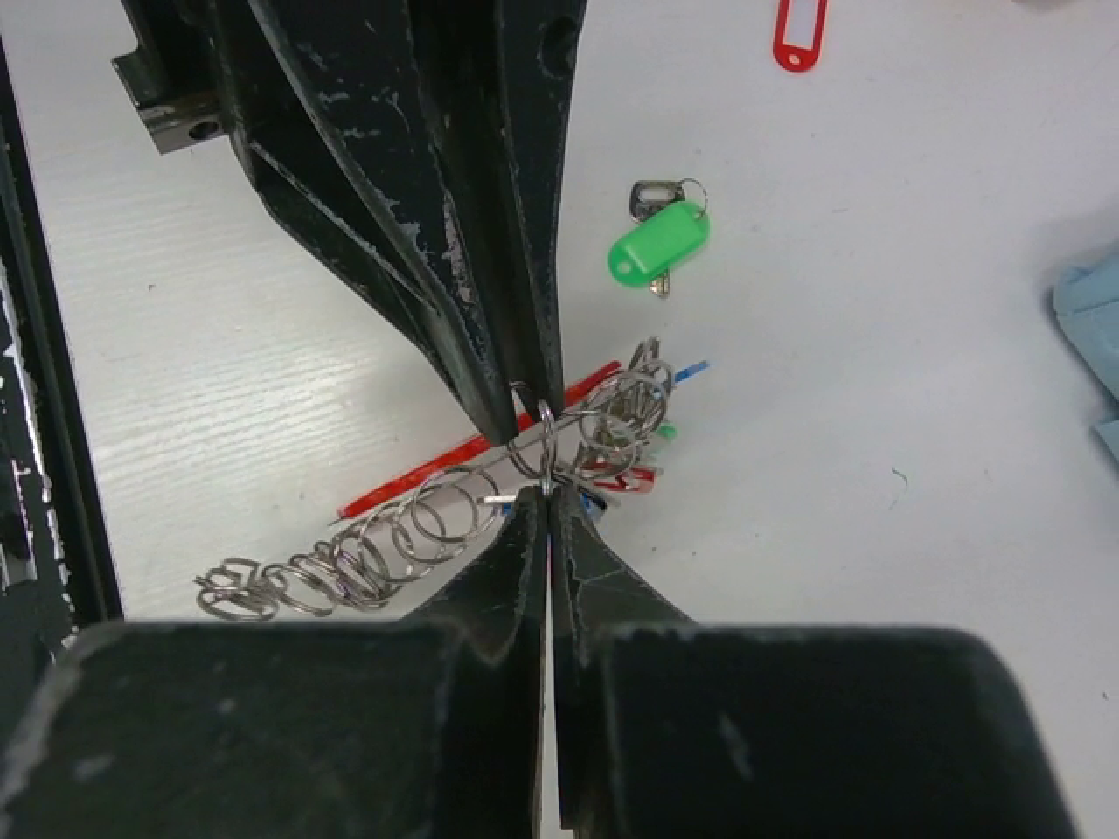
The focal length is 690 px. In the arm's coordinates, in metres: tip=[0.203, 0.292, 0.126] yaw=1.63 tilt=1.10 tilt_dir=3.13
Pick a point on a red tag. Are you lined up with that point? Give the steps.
Red tag: at (798, 53)
Going straight down, the gripper lands at: (508, 526)
Error right in the image ≈ 0.132 m
Error up in the image ≈ 0.221 m
Image right, in the arm's axes = (cos(yaw), sin(yaw)) = (cos(1.63), sin(1.63)) = (-0.059, 0.998)
Image up, in the arm's axes = (-sin(yaw), cos(yaw)) = (-0.998, -0.059)
Move = error right × image right + error up × image up = 0.132 × (-0.059, 0.998) + 0.221 × (-0.998, -0.059) = (-0.228, 0.119) m
New position = tip + move = (0.203, 0.292) + (-0.228, 0.119) = (-0.025, 0.411) m
Distance to move = √((-0.228)² + 0.119²) = 0.257 m
Lined up (within 0.02 m)? 0.257 ≥ 0.02, so no
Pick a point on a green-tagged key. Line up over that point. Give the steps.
Green-tagged key: at (677, 231)
Going straight down, the gripper lands at: (508, 526)
Error right in the image ≈ 0.068 m
Error up in the image ≈ 0.122 m
Image right, in the arm's axes = (cos(yaw), sin(yaw)) = (cos(1.63), sin(1.63)) = (-0.059, 0.998)
Image up, in the arm's axes = (-sin(yaw), cos(yaw)) = (-0.998, -0.059)
Move = error right × image right + error up × image up = 0.068 × (-0.059, 0.998) + 0.122 × (-0.998, -0.059) = (-0.126, 0.061) m
New position = tip + move = (0.203, 0.292) + (-0.126, 0.061) = (0.077, 0.353) m
Distance to move = √((-0.126)² + 0.061²) = 0.140 m
Lined up before the move (within 0.02 m)? 0.140 ≥ 0.02, so no
